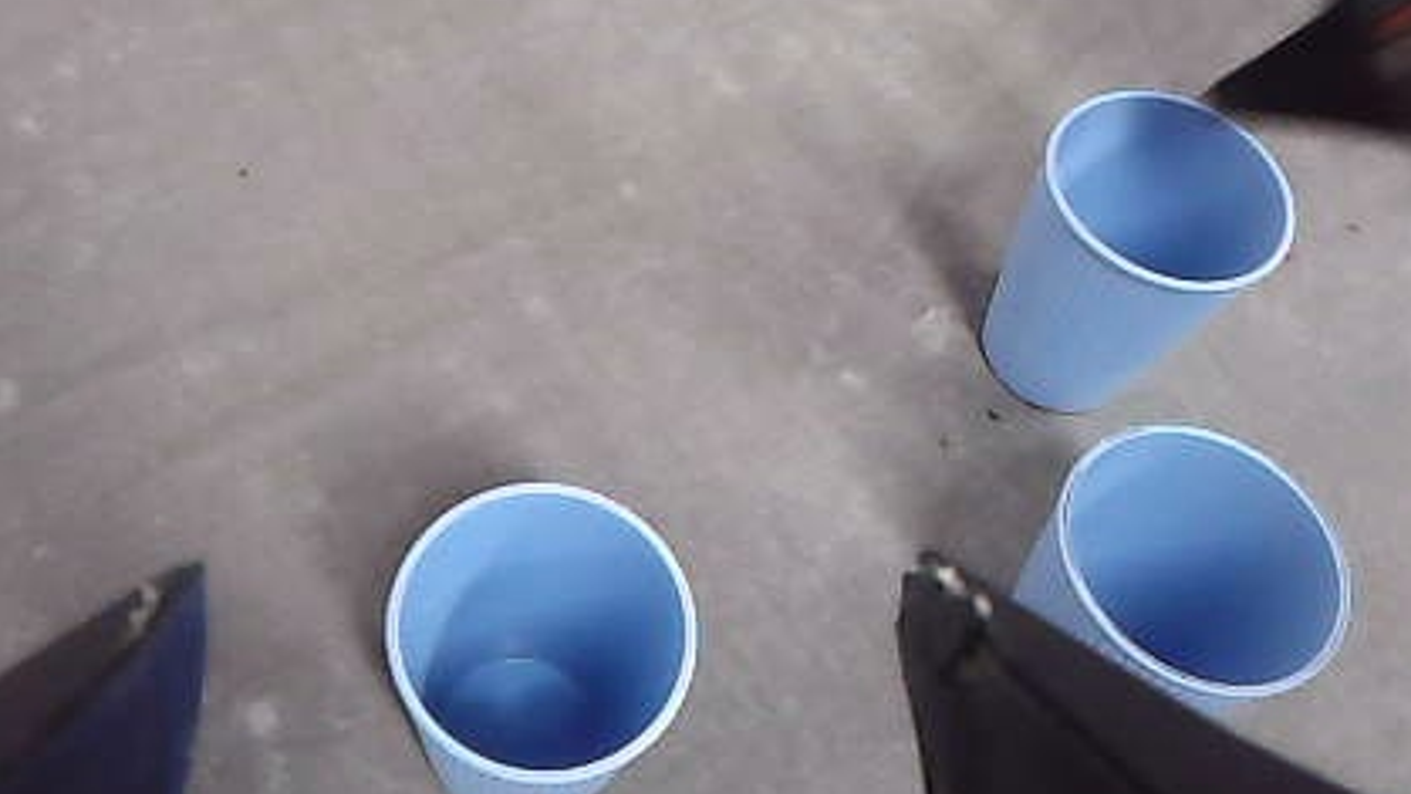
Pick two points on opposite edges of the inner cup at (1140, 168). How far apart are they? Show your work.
Actual size ≈ 8.2 cm
Edges: (1065, 121), (1279, 256)
Size in the image = √((1279 − 1065)² + (256 − 121)²) = 253 px
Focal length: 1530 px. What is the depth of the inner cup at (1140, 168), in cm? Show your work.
Depth = focal length × actual size ÷ size in the image = 1530 × 8.2 ÷ 253 = 49.6 cm
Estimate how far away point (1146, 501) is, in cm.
47.2
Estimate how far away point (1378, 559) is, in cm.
56.9
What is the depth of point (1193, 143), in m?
0.536
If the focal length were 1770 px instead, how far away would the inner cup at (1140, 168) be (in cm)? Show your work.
Depth = focal length × actual size ÷ size in the image = 1770 × 8.2 ÷ 253 = 57.4 cm
